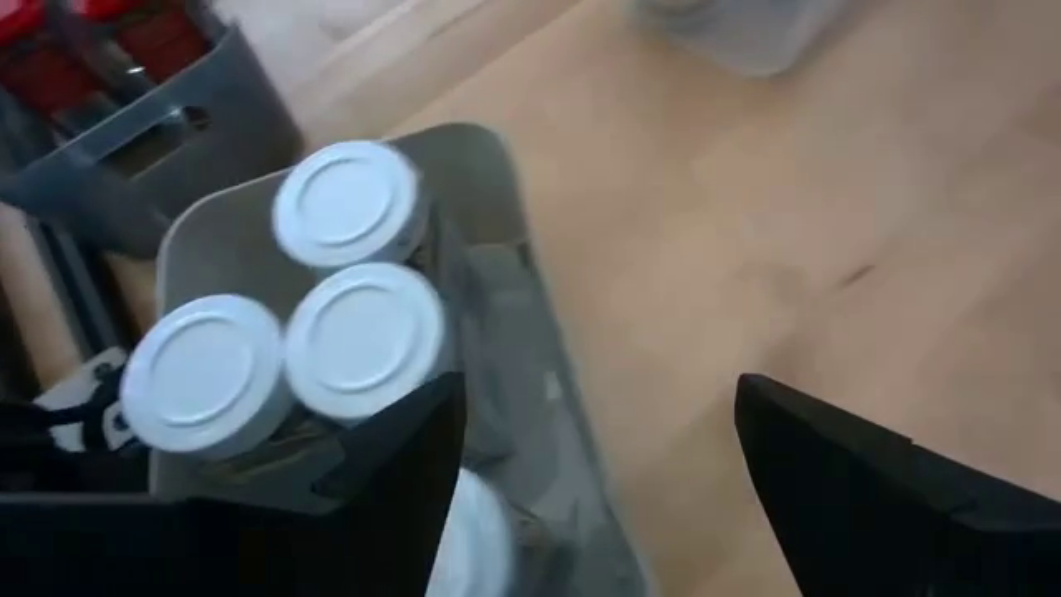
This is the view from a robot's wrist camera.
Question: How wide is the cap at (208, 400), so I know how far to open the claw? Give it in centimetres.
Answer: Roughly 4.4 cm.

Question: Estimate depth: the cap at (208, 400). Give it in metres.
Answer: Roughly 0.142 m.

